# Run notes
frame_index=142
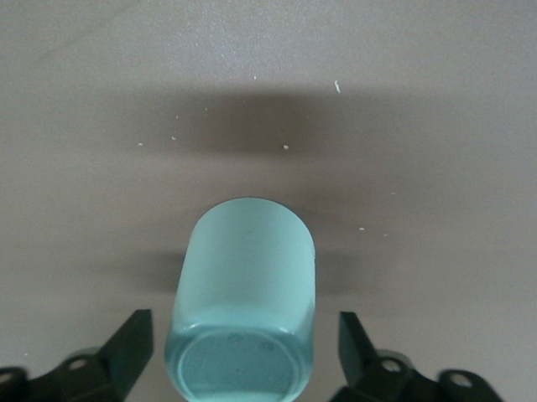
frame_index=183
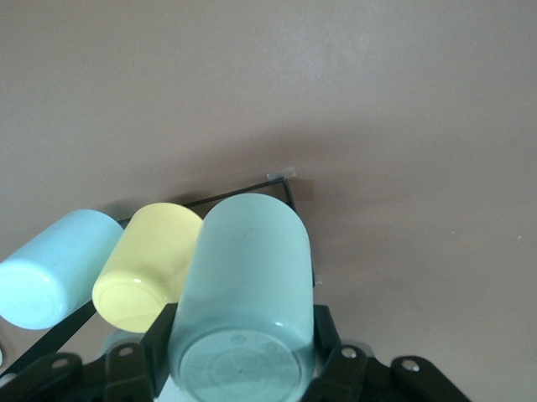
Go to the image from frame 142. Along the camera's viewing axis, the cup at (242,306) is 11.3 centimetres out.
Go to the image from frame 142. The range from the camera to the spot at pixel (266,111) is 16.4 centimetres.
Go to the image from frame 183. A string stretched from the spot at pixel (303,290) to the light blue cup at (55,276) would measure 18.6 centimetres.
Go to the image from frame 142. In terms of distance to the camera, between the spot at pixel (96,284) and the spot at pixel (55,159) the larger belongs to the spot at pixel (96,284).
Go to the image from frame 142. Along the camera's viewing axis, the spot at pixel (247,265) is 13.5 centimetres out.
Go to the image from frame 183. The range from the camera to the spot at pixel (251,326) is 11.4 centimetres.
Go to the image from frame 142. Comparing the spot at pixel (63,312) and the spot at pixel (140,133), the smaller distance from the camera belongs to the spot at pixel (140,133).
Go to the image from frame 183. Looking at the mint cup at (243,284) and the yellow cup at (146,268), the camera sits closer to the mint cup.
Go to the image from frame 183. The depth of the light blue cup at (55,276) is 22.5 centimetres.
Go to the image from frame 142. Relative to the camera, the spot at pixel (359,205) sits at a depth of 18.3 centimetres.
